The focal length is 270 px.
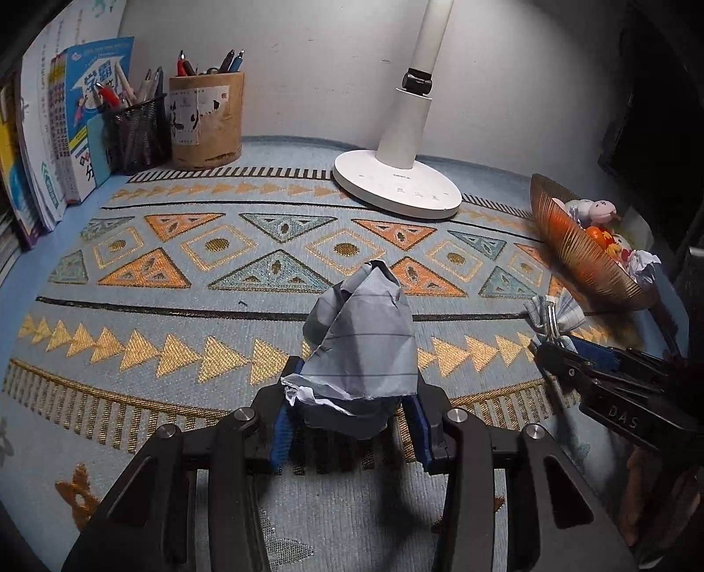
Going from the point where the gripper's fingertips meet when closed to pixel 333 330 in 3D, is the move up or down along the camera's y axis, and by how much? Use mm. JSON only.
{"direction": "up", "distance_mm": 22}

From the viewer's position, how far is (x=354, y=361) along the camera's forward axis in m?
0.08

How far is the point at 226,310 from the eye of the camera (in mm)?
152

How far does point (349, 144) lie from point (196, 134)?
0.723ft

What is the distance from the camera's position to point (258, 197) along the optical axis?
24.2 centimetres

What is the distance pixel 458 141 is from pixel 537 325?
1.063 ft

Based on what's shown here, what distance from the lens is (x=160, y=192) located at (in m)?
0.23

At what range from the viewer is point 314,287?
177 mm

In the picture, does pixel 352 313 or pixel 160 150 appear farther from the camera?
pixel 160 150

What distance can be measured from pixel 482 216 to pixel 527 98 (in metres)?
0.27

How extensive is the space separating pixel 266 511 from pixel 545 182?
1.674 ft

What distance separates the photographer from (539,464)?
0.154 feet

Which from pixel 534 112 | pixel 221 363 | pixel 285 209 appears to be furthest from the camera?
pixel 534 112

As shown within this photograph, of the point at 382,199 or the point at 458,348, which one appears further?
the point at 382,199

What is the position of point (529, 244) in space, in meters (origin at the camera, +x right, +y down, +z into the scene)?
(0.238, -0.064, 0.295)

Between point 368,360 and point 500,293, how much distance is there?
0.18m

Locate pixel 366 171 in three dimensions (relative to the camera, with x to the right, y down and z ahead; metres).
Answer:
(0.020, -0.139, 0.285)

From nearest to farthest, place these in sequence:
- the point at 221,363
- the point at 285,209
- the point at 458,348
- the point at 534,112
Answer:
1. the point at 221,363
2. the point at 458,348
3. the point at 285,209
4. the point at 534,112

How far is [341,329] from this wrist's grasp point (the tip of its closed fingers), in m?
0.05

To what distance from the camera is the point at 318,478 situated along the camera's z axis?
0.10 meters

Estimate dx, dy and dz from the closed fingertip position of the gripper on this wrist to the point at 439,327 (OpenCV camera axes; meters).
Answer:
(0.061, -0.012, 0.043)

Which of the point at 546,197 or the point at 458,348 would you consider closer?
the point at 458,348

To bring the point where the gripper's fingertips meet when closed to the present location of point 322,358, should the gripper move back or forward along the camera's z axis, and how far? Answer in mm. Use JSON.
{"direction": "back", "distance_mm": 41}

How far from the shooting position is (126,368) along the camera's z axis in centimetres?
11.0

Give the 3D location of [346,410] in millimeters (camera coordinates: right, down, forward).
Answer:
(-1, 38, 83)

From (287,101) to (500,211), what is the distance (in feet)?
1.13

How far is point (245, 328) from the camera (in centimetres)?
14.7
